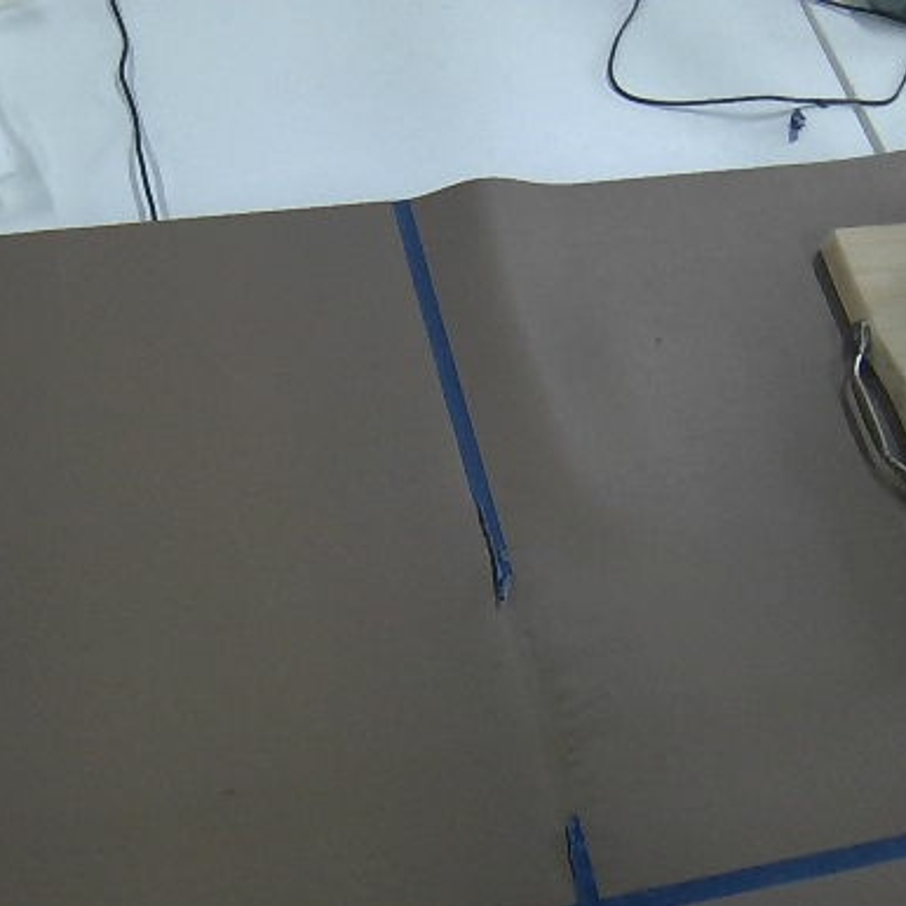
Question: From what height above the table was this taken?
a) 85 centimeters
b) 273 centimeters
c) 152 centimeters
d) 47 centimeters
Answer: d

